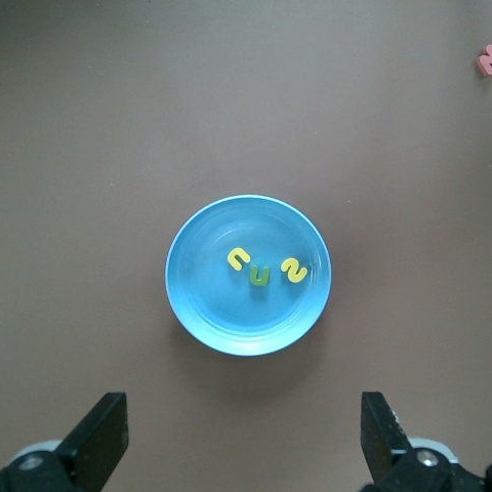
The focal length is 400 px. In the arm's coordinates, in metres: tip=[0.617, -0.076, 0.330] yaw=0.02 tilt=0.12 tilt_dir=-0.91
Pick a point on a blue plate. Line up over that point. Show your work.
Blue plate: at (241, 310)
Where the gripper would land: (242, 252)
Error right in the image: about -0.004 m
Error up in the image: about -0.074 m
Image right, in the arm's axes = (cos(yaw), sin(yaw)) = (cos(0.02), sin(0.02)) = (1.000, 0.020)
Image up, in the arm's axes = (-sin(yaw), cos(yaw)) = (-0.020, 1.000)
Move = error right * image right + error up * image up = -0.004 * (1.000, 0.020) + (-0.074) * (-0.020, 1.000) = (-0.003, -0.074) m
New position = tip + move = (0.617, -0.076) + (-0.003, -0.074) = (0.614, -0.150) m
Length of the move = sqrt((-0.003)^2 + (-0.074)^2) = 0.074 m
Already lined up (within 0.02 m)? 0.074 >= 0.02, so no
